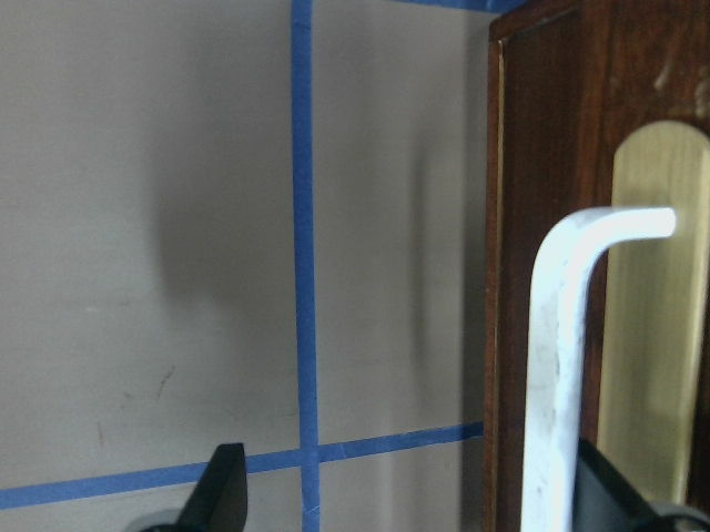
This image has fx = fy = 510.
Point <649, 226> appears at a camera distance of one hundred forty-three millimetres.
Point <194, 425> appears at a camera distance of two hundred sixty-one millimetres.
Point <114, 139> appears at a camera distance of two hundred thirty-two millimetres.
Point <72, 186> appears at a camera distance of two hundred twenty-nine millimetres.
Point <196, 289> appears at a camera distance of two hundred fifty-two millimetres.
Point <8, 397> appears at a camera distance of two hundred thirty-four millimetres.
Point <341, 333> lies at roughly two hundred seventy-seven millimetres from the camera.
